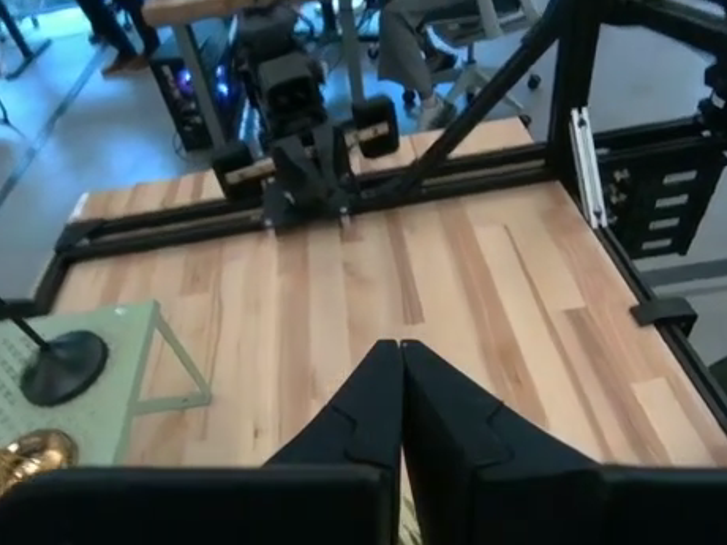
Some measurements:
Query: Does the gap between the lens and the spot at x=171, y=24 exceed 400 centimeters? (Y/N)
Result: N.
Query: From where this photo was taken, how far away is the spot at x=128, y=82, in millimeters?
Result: 3609 millimeters.
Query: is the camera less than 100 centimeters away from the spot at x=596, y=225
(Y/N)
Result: Y.
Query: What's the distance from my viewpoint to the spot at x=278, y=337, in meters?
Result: Close to 0.601 meters.
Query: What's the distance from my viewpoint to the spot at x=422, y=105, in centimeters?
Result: About 239.0 centimeters from the camera.
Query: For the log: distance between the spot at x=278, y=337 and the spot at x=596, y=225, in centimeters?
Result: Roughly 42.4 centimeters.
